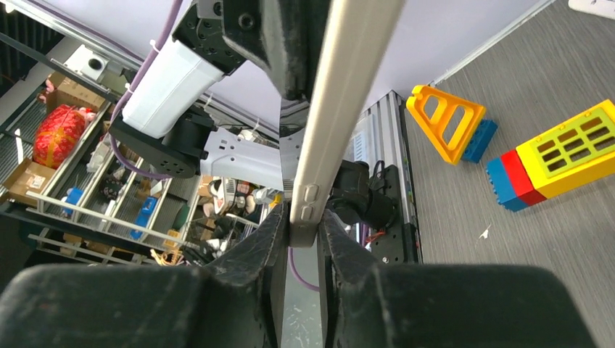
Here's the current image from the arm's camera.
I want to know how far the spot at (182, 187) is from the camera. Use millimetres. The depth is 4121 millimetres.
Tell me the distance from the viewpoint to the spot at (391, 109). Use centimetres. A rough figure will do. The depth is 70 centimetres.
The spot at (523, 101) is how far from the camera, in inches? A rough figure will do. 17 inches, roughly.
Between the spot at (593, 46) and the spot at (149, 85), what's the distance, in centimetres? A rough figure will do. Estimated: 54 centimetres.
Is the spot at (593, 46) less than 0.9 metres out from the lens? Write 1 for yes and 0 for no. 1
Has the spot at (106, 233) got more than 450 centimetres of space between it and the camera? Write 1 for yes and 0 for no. 0
